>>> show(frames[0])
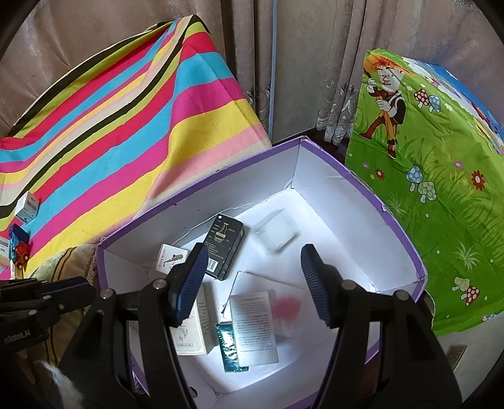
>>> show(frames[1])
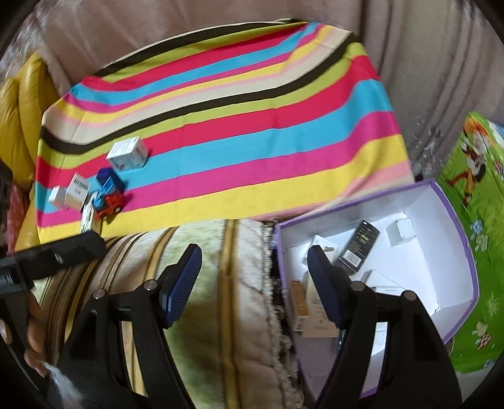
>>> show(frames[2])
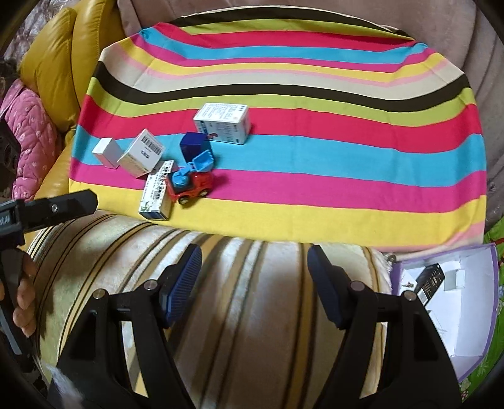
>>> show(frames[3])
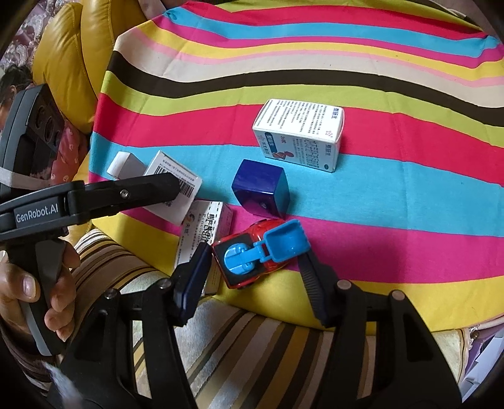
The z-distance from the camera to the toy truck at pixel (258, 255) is 9.6cm.
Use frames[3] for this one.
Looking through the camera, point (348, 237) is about 13.0cm away.
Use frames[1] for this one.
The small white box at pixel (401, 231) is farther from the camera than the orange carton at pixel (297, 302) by 4.1cm.
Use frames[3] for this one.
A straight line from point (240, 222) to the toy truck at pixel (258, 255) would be 6.6cm long.
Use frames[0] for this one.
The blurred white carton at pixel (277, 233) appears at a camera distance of 28.3cm.
